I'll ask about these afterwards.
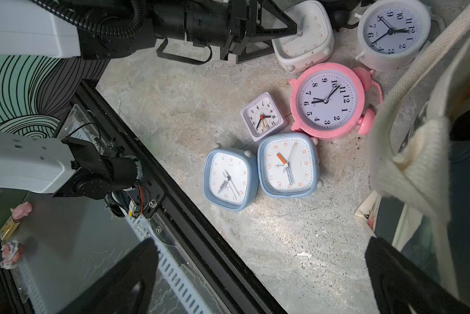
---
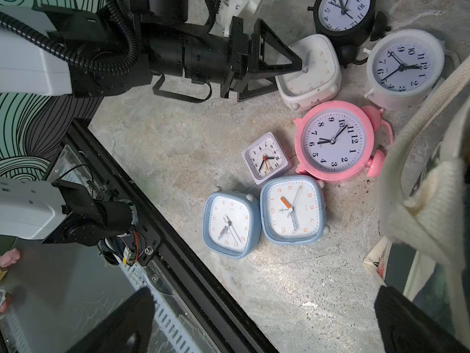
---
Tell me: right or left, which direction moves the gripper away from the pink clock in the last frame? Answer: left
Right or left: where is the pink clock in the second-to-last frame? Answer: right
